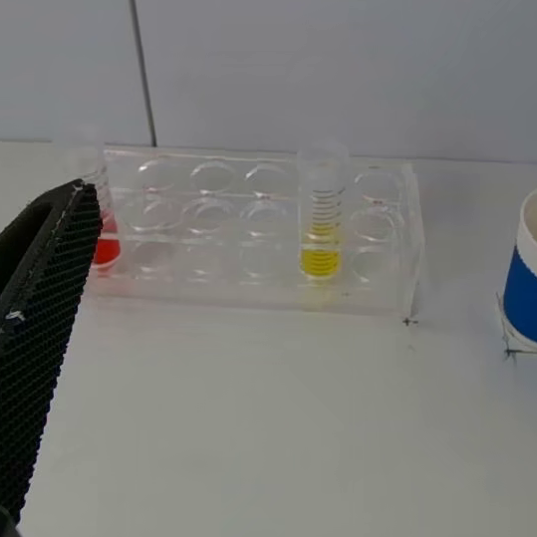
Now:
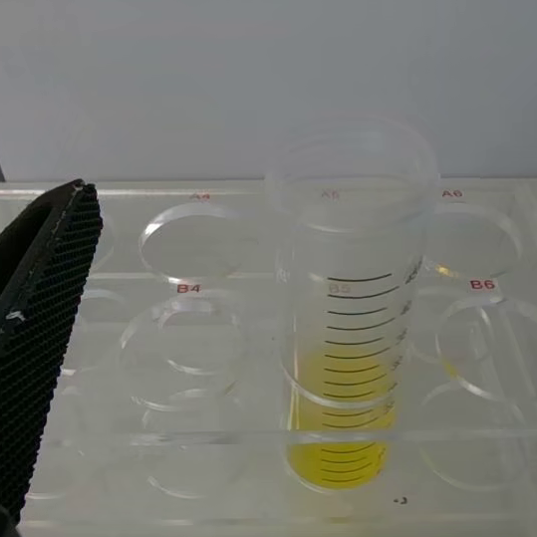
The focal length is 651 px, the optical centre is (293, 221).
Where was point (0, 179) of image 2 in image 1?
[153, 144]
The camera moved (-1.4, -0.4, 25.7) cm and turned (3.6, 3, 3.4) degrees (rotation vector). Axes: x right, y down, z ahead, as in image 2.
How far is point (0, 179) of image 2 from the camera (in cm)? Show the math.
Same point in image 1: (153, 144)
Lens distortion: small
Without the rotation = (153, 144) rotated by (-3.6, -3, -3.4) degrees = (115, 194)
Parallax in x = 115 - 0 = 115 px
Pixels from centre = 115 - 293 = -178 px
Depth = (focal length * move right - pixels from centre * move ahead) / parallax = (651 * (-1.4) - (-178) * 25.7) / 115 = (-911.4 - (-4574.6)) / 115 = 3663.2 / 115 = 31.9 cm
